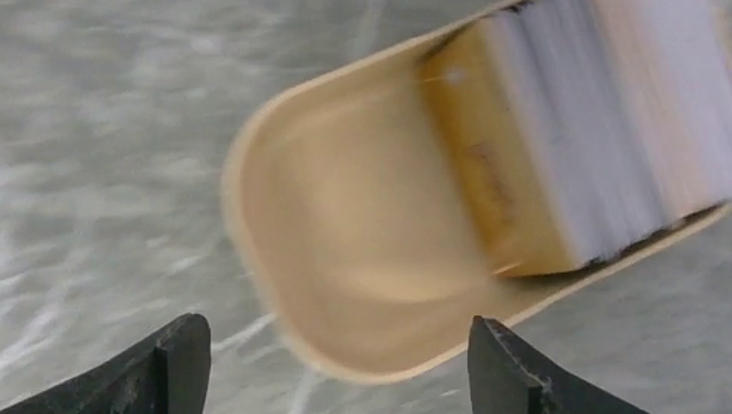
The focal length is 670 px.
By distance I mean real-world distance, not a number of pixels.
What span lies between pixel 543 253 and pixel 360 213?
71mm

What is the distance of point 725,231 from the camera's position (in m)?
0.291

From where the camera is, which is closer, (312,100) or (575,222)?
(575,222)

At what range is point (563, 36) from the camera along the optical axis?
0.222m

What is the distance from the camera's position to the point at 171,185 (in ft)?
0.823

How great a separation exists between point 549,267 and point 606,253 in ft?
0.065

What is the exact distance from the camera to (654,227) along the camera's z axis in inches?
8.71

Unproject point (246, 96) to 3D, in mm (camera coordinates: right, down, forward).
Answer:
(-46, -42, 259)

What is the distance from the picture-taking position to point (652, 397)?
0.916 ft

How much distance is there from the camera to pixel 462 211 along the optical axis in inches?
10.50

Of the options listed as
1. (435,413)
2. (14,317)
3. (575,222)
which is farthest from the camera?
(435,413)

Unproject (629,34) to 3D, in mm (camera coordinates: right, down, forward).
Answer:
(88, -57, 226)

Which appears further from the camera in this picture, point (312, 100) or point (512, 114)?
point (312, 100)

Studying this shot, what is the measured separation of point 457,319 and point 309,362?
60 millimetres

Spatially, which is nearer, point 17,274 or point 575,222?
point 575,222

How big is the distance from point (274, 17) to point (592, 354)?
188 millimetres

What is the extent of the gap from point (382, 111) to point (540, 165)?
0.074 m

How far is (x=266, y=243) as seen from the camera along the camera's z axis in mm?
253

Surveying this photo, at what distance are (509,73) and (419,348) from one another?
0.349ft

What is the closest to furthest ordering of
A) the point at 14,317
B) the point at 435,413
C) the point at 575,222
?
the point at 575,222 → the point at 14,317 → the point at 435,413

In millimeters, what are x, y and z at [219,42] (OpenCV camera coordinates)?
(-56, -62, 258)

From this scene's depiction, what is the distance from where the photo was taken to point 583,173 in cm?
21.8

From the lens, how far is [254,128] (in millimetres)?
252
